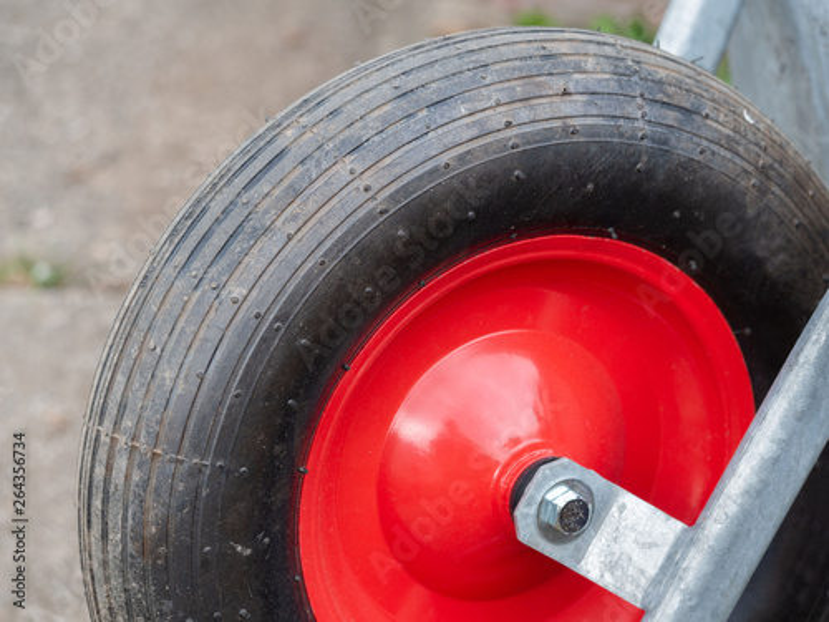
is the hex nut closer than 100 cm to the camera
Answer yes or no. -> yes
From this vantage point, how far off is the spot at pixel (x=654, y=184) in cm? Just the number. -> 56.1
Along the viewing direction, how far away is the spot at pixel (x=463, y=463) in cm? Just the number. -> 56.9
